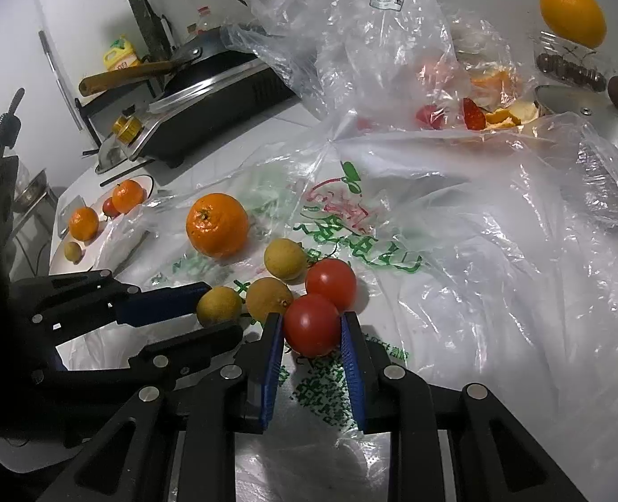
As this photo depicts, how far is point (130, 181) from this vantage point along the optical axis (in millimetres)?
273

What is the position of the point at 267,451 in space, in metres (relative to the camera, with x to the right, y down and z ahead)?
(-0.020, 0.094, 0.103)

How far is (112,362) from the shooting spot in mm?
152

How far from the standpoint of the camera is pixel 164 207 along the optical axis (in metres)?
0.190

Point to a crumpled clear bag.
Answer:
(360, 36)

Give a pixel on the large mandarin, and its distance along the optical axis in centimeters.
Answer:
[217, 224], 17.1 centimeters

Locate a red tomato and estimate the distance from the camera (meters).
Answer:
(311,329), 0.111 meters

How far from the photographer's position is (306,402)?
0.386 ft

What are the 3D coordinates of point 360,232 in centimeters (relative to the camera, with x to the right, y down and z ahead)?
(3.2, -1.2, 17.2)

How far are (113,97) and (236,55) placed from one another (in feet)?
2.566

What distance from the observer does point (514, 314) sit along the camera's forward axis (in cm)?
9.0

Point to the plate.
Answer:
(93, 252)

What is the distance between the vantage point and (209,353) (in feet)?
0.394

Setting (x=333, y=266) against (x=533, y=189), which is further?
(x=333, y=266)

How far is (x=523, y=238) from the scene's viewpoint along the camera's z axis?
0.076 metres

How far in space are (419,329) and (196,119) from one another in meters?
0.357

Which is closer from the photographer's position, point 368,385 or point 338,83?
point 368,385

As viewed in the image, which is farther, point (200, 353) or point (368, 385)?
point (200, 353)

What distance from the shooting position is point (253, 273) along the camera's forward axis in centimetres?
18.1

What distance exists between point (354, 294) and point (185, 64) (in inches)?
20.70

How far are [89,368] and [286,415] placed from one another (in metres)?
0.165
